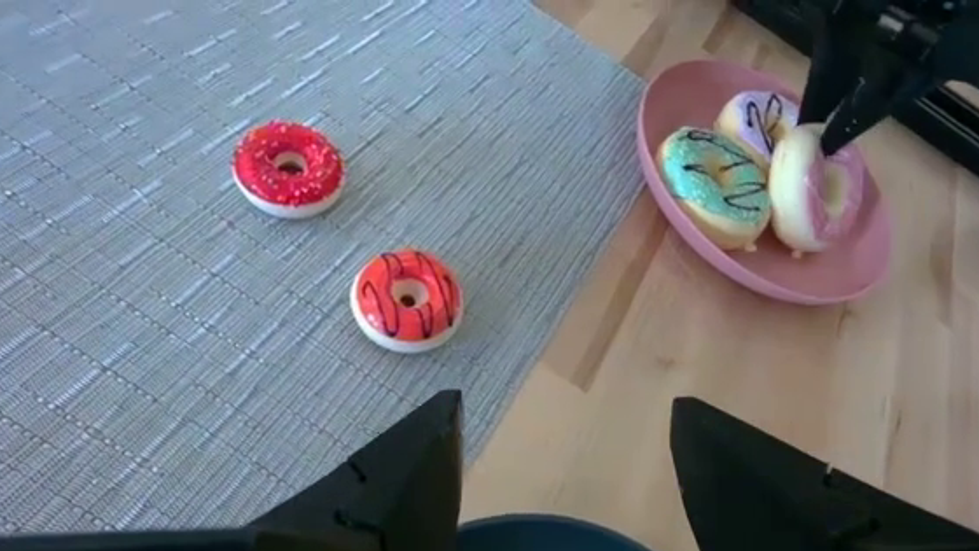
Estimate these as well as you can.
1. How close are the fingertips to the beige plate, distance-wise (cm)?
not found
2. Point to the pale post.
no pale post in this image
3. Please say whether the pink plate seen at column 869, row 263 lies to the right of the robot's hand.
yes
